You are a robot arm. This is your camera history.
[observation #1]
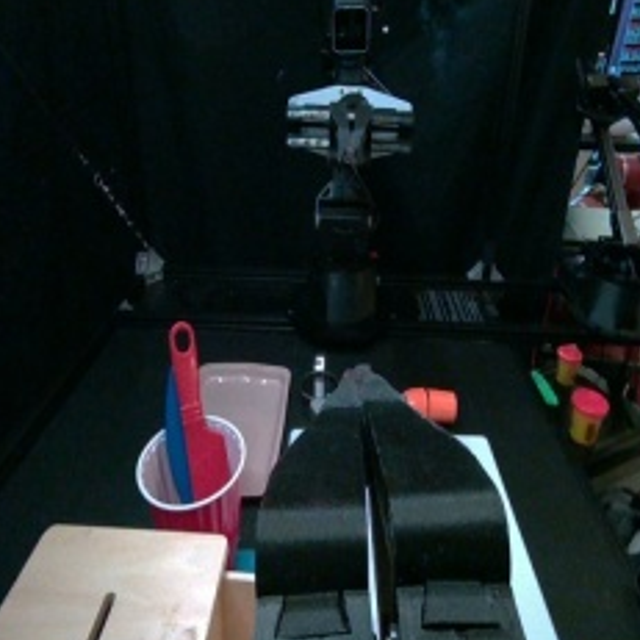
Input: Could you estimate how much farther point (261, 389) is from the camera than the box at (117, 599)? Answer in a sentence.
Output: Along the optical axis, point (261, 389) lies beyond the box at (117, 599) by 0.343 m.
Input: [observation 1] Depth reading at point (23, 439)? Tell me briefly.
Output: Along the camera's viewing axis, point (23, 439) is 0.573 m out.
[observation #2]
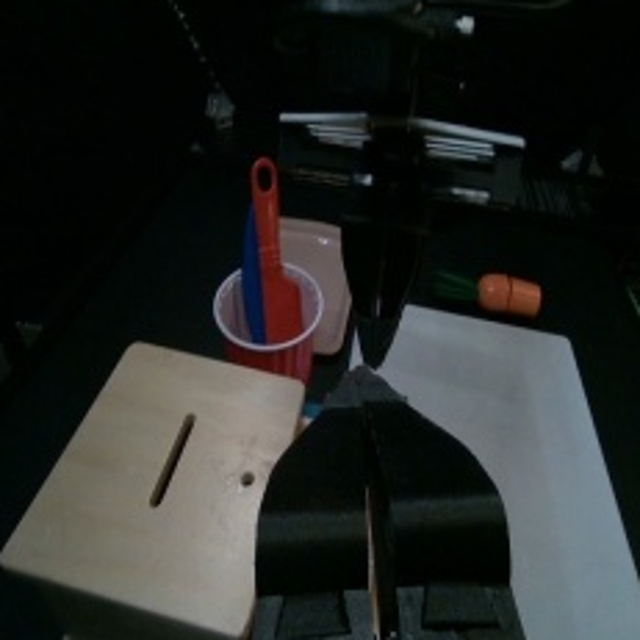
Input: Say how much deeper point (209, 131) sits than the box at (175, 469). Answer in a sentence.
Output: The distance from the camera to point (209, 131) exceeds that to the box at (175, 469) by 0.596 m.
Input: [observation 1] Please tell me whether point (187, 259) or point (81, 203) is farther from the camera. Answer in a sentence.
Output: Of point (187, 259) and point (81, 203), the one with the larger depth is point (187, 259).
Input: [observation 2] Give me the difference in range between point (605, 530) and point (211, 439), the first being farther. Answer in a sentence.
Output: From the camera, point (605, 530) is more distant than point (211, 439) by 0.073 m.
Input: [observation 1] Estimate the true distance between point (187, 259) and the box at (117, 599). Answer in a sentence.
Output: The vector from point (187, 259) to the box at (117, 599) has a length of 0.725 m.
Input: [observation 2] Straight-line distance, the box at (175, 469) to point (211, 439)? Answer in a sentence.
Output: The distance separating the box at (175, 469) and point (211, 439) is roughly 0.028 m.
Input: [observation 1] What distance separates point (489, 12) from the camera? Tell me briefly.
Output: Point (489, 12) sits 0.768 m from the camera.
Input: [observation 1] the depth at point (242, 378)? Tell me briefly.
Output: The z-distance from the camera to point (242, 378) is 0.666 m.
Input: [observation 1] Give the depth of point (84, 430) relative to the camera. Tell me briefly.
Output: The range from the camera to point (84, 430) is 0.604 m.
